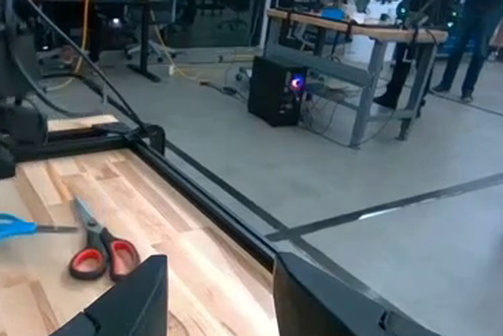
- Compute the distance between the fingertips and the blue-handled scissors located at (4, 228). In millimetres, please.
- It's 438 millimetres.
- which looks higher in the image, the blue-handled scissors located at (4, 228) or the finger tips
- In the image, the blue-handled scissors located at (4, 228) appears higher than the finger tips.
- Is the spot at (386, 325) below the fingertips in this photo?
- Yes.
